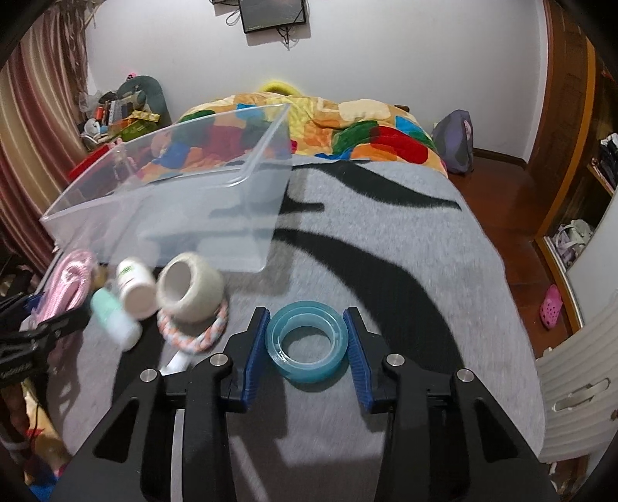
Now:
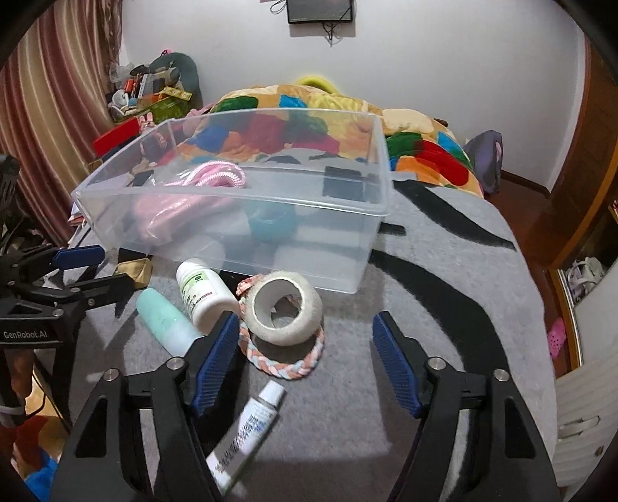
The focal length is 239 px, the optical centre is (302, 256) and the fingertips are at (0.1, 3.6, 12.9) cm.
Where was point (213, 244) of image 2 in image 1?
[150, 244]
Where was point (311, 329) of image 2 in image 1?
[208, 303]
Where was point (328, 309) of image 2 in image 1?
[236, 288]
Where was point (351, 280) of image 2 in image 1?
[257, 258]
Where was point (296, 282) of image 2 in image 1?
[191, 260]
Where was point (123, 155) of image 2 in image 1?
[86, 180]
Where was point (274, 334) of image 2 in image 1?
[172, 309]
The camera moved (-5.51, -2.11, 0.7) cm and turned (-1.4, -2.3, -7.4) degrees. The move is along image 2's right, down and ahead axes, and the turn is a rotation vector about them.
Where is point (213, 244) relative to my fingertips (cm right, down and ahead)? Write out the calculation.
Match in image 1: (150, 244)
Lens distortion: too large to triangulate
Depth by eye ≈ 14.3 cm
Right of the camera ≈ -5.6 cm
Down from the camera ≈ -0.8 cm
Offset = (right, down, depth) - fingertips = (-5.6, -0.8, 14.3) - (0.1, 3.6, 12.9) = (-5.7, -4.4, 1.4) cm
Would closing now pinch that exact spot? no
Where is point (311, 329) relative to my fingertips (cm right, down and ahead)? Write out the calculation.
Match in image 1: (208, 303)
Lens distortion: too large to triangulate
Depth by eye ≈ 11.4 cm
Right of the camera = (x - centre x) × depth / focal length = (311 - 302) × 11.4 / 239 = 0.4 cm
Down from the camera = (y - centre y) × depth / focal length = (329 - 256) × 11.4 / 239 = 3.5 cm
Offset = (right, down, depth) - fingertips = (0.4, 3.5, 11.4) - (0.1, 3.6, 12.9) = (0.3, -0.1, -1.5) cm
Would closing now pinch that exact spot? yes
